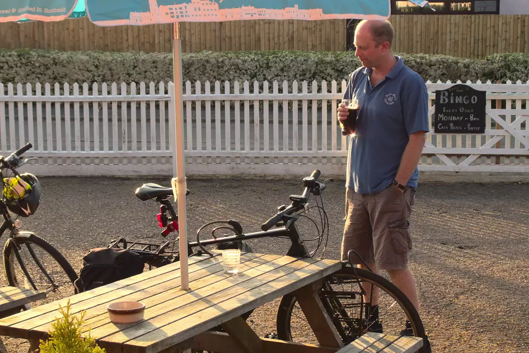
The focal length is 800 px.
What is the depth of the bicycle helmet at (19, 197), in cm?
531.6
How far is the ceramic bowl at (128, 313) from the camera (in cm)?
337.3
